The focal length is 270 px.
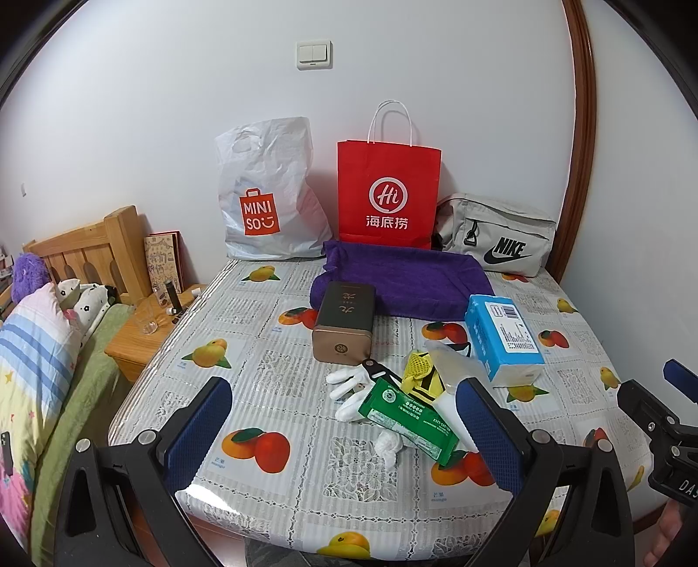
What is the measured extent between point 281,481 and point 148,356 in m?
0.57

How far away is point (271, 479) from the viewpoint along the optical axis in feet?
0.78

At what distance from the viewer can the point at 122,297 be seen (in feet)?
2.70

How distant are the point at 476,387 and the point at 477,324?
1.121 feet

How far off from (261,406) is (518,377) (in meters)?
0.36

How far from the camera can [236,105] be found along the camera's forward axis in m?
0.54

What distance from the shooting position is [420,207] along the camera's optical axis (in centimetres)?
56.4

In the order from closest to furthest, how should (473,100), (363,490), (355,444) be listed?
(363,490) < (355,444) < (473,100)

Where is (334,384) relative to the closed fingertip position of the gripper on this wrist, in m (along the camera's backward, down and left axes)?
(-0.222, 0.076, 0.013)

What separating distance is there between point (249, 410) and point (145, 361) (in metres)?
0.48

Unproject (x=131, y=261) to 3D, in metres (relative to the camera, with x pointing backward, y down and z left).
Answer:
(-0.700, -0.143, 0.734)

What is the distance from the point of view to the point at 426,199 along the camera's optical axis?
1.812 feet

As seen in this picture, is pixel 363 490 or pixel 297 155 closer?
pixel 363 490

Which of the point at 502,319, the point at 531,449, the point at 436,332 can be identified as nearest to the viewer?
the point at 531,449

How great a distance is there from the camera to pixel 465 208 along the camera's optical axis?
0.57m

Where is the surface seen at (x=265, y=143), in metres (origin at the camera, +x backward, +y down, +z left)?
(-0.437, -0.309, 0.153)

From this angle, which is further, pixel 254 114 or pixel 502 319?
pixel 254 114

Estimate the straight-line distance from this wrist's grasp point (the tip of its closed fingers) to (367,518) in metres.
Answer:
0.20

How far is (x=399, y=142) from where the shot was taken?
58.8 cm

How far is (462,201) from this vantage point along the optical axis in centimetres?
56.5

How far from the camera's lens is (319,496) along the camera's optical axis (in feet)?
0.74

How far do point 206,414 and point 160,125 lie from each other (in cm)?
91.8

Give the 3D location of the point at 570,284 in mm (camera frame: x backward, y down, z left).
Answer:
(-647, -61, -745)

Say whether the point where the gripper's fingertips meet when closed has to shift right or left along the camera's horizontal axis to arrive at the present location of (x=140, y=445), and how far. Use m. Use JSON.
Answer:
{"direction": "left", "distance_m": 0.063}

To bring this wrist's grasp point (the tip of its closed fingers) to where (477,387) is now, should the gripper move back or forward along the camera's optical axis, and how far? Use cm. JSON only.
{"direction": "back", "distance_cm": 3.6}

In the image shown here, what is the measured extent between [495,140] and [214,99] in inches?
30.90
